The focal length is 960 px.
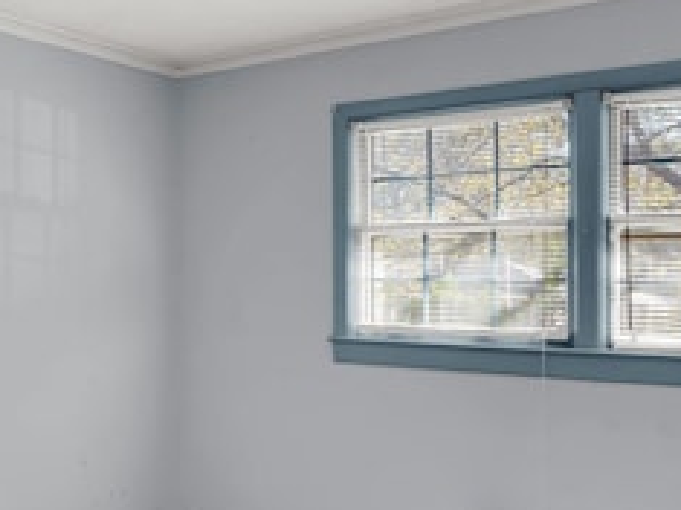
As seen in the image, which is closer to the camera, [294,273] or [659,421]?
[659,421]

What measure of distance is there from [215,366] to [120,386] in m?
0.53

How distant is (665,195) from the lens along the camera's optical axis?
13.3 ft

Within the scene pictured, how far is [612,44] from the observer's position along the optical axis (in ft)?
13.4

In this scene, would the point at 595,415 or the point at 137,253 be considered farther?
the point at 137,253

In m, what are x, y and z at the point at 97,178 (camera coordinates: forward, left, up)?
(4.53, 1.17, 0.38)

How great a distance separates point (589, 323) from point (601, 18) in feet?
3.87

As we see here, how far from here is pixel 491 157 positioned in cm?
437

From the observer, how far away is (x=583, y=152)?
13.5ft

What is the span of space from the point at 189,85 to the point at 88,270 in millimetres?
1195

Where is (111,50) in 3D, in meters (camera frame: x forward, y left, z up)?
(4.59, 1.11, 0.99)

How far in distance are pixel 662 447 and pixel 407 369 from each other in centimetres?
103

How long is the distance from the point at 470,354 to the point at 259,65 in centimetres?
175

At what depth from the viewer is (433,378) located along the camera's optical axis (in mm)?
4378

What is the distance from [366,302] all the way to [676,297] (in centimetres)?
127

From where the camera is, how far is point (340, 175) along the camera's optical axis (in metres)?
4.59

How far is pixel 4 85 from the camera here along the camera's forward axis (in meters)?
4.00

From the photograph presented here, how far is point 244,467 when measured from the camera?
4.84m

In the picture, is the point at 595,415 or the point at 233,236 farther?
the point at 233,236

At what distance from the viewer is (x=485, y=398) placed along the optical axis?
4270mm

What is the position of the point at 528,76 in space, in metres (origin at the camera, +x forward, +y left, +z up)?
(4.24, -0.72, 0.71)
